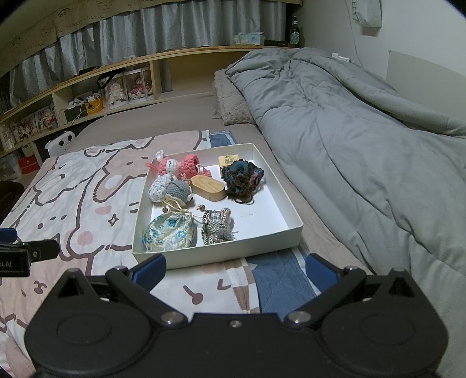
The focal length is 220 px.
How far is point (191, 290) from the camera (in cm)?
28.8
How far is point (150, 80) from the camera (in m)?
1.04
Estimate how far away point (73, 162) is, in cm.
60.1
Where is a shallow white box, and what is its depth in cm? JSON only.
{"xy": [269, 225], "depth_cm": 38.4}
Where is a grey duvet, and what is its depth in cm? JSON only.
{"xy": [377, 163], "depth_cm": 31.8}
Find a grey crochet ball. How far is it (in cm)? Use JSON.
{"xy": [178, 190], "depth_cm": 40.2}
